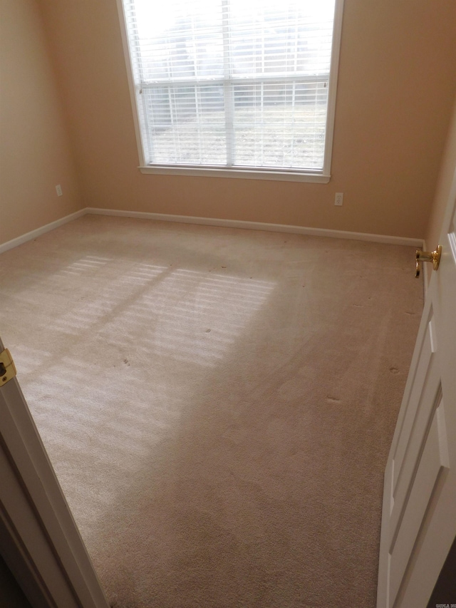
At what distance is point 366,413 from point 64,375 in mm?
1521

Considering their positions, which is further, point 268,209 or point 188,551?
point 268,209

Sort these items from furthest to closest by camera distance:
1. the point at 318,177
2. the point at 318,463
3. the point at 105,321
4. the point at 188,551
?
the point at 318,177, the point at 105,321, the point at 318,463, the point at 188,551

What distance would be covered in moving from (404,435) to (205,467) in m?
0.77

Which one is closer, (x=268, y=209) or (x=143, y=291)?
(x=143, y=291)

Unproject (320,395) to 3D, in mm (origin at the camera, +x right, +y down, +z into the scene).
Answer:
(440, 432, 1873)

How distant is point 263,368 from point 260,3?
9.01 ft

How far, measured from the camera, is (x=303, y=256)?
325cm

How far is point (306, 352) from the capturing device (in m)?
2.17

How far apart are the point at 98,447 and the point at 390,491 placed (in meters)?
1.15

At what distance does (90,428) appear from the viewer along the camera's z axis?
177cm

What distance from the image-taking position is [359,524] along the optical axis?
4.38 feet

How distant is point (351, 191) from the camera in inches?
131

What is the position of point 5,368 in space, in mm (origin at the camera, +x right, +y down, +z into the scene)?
(-350, 101, 622)

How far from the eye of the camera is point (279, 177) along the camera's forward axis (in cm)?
349

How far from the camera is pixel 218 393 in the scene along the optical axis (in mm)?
1920

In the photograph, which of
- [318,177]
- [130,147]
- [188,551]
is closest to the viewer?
[188,551]

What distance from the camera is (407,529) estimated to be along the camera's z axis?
2.77ft

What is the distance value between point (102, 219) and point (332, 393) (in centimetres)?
337

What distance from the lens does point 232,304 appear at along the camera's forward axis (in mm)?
2654

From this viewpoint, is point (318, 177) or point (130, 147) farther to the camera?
point (130, 147)

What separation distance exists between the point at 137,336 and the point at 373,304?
4.97 feet

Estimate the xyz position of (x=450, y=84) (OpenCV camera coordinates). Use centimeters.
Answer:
(153, -150, 271)
